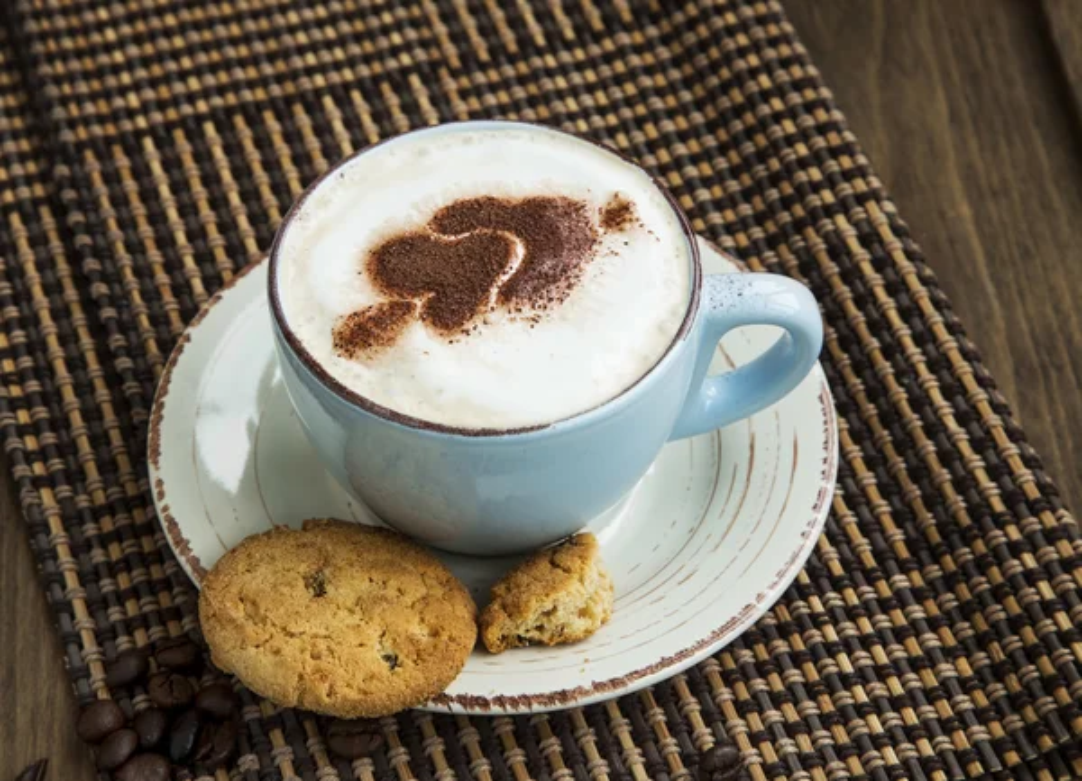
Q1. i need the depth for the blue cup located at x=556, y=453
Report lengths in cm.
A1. 42 centimeters

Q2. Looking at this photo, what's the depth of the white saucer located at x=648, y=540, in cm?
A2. 47 centimeters

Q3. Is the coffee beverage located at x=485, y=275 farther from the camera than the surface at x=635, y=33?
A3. no

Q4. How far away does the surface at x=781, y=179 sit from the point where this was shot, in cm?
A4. 57 centimeters

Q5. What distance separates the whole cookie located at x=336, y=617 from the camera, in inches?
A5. 17 inches

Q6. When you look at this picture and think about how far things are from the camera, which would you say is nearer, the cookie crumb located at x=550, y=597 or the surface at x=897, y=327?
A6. the cookie crumb located at x=550, y=597

